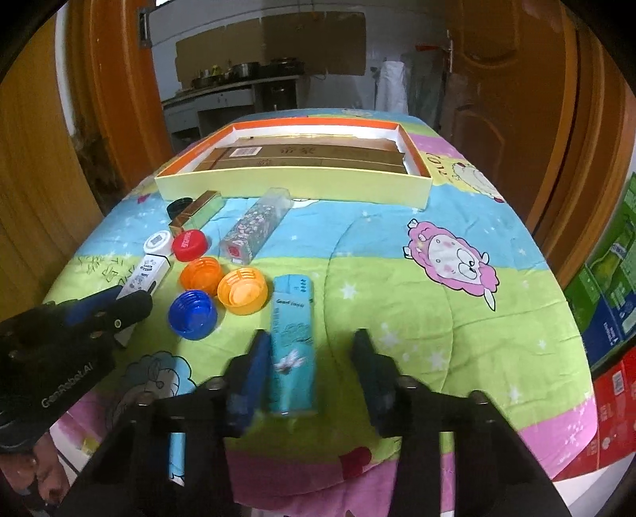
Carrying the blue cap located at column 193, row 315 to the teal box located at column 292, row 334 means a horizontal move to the right in the frame.
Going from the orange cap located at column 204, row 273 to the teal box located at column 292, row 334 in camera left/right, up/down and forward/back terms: 63mm to the right, 31mm down and 33mm back.
